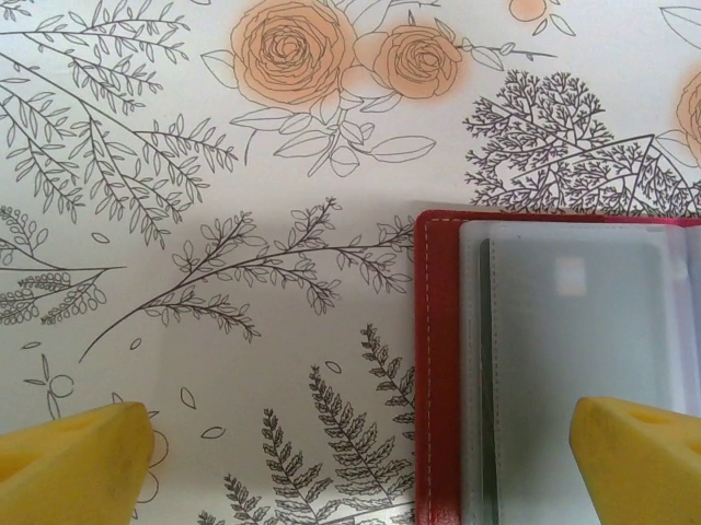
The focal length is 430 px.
how far till the fingertips are even with the red card holder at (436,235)
Give it in cm.
Still 5.0 centimeters.

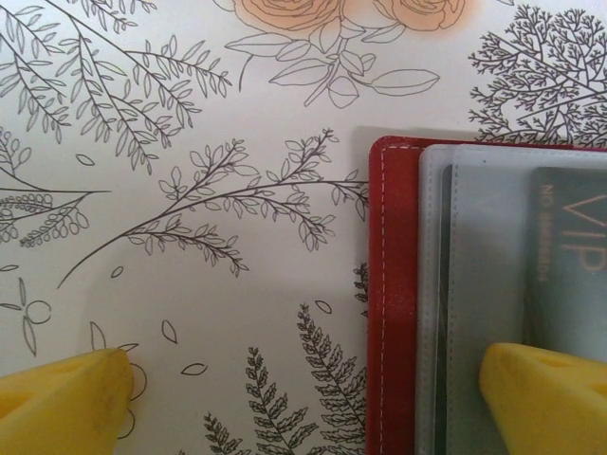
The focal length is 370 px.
how far till the fingertips are even with the dark credit card at (565,298)
Give it in cm.
Still 0.7 centimeters.

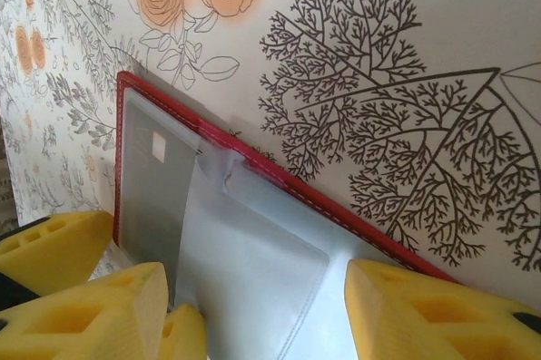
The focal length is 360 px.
how far till the fingertips are even with the wallet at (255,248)
Give it in cm.
Still 2.2 centimeters.

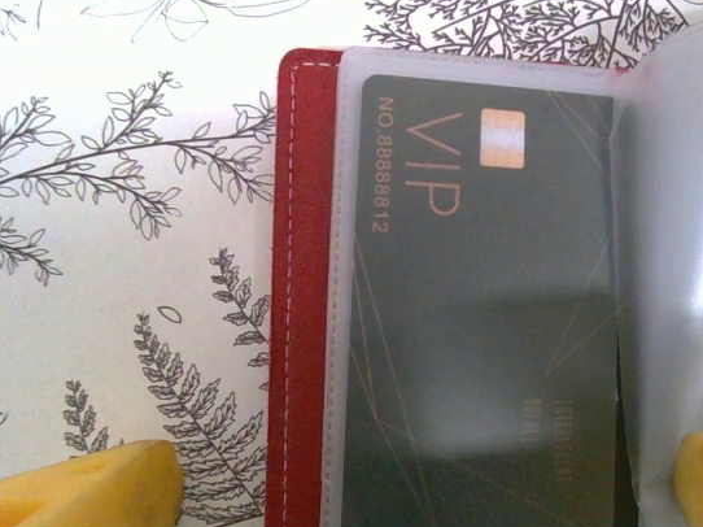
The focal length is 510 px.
how far till the fingertips are even with the red card holder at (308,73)
Give it in cm.
Still 3.5 centimeters.

